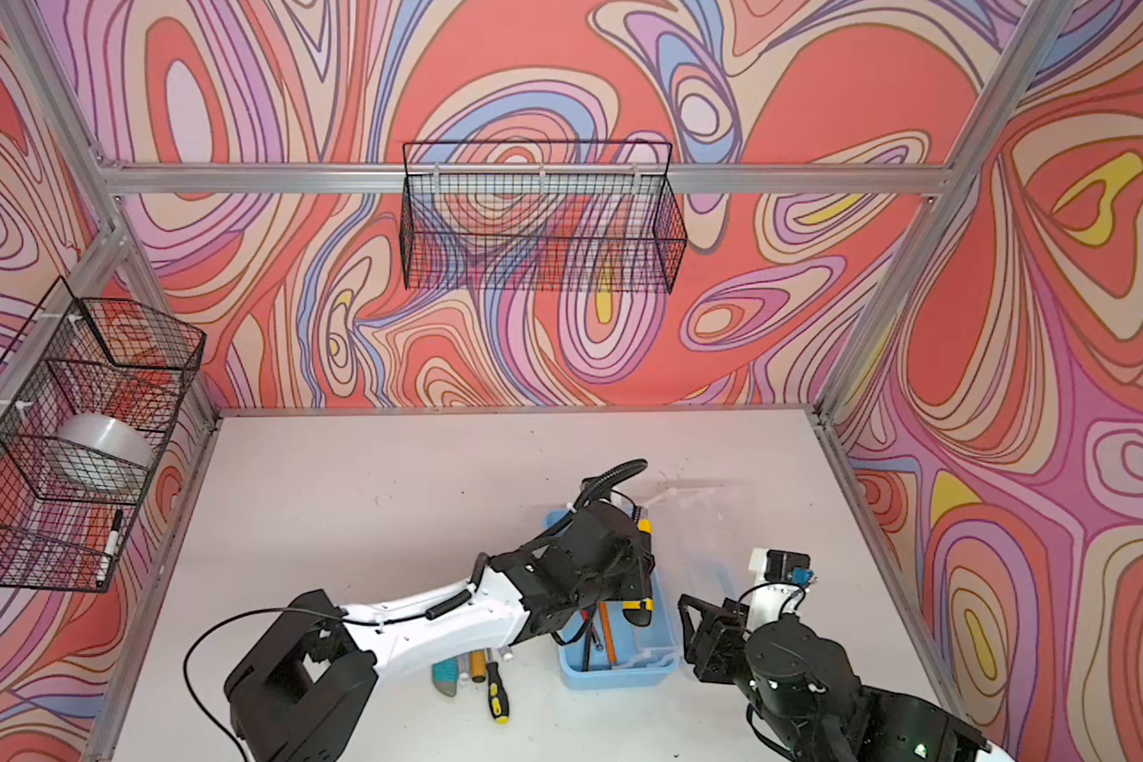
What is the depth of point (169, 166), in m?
0.907
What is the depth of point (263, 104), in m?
0.871
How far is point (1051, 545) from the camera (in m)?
0.774
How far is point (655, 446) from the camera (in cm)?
117.5
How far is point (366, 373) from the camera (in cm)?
121.9
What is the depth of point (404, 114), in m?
0.883
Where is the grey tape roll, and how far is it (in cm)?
(105, 457), 71.2 cm
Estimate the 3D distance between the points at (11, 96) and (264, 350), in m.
0.487
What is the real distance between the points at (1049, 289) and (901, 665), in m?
0.525
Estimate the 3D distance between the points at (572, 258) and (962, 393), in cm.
60.0
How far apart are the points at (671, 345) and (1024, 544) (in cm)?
59.3
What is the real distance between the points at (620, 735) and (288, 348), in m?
0.847
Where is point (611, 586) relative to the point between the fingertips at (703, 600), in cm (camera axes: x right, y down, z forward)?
-10.1, -1.4, 0.8
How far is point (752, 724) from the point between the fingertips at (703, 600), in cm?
14.6
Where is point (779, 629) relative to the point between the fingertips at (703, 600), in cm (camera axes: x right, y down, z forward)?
0.1, -1.3, -18.8
